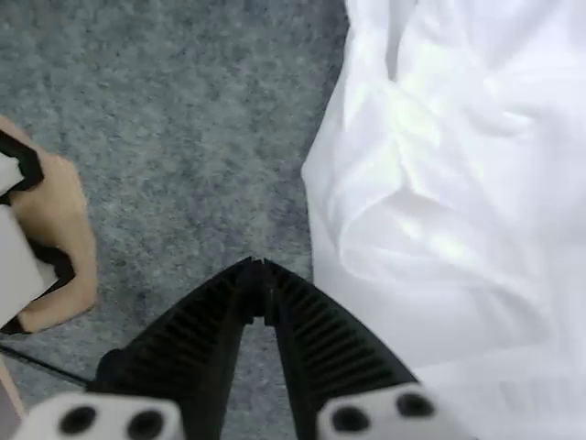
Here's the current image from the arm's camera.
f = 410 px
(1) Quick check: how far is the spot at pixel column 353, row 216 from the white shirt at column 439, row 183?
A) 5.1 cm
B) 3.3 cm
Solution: B) 3.3 cm
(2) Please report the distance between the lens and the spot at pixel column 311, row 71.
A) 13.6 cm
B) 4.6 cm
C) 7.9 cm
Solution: A) 13.6 cm
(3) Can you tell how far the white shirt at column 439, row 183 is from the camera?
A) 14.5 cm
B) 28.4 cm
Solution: A) 14.5 cm
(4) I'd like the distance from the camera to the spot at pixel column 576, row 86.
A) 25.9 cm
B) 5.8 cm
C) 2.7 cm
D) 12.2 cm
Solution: D) 12.2 cm
